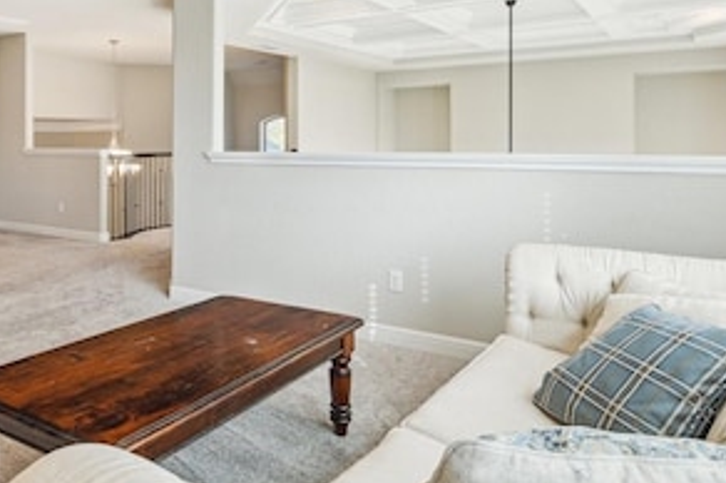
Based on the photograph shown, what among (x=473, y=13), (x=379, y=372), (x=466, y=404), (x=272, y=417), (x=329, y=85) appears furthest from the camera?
(x=329, y=85)

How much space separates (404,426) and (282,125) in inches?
317

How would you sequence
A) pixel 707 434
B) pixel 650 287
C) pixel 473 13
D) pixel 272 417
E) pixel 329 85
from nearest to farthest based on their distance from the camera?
pixel 707 434
pixel 650 287
pixel 272 417
pixel 473 13
pixel 329 85

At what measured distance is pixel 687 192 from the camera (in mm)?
3098

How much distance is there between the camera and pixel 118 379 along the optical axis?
188cm

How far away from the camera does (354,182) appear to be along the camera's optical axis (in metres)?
3.81

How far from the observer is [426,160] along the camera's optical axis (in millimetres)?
3580

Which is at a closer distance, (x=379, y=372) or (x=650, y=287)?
(x=650, y=287)

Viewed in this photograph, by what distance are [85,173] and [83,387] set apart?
5.70 meters

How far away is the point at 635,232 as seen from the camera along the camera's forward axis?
3.20 m

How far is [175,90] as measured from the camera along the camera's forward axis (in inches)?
168

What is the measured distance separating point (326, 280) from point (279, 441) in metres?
1.52

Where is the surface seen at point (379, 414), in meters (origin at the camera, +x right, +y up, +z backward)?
(0.03, -0.70, -2.90)

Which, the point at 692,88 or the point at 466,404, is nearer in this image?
the point at 466,404

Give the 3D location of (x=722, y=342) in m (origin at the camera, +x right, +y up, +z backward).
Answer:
(0.80, -0.21, -1.75)

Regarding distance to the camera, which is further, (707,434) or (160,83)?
(160,83)

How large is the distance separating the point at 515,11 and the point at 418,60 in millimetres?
2968

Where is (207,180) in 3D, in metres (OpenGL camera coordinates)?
(-1.10, 0.43, -4.27)

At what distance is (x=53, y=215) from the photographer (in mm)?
7097

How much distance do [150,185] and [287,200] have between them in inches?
171

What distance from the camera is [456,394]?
2.02 m

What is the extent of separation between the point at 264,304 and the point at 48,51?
7213 millimetres

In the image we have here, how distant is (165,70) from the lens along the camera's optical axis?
9860 millimetres
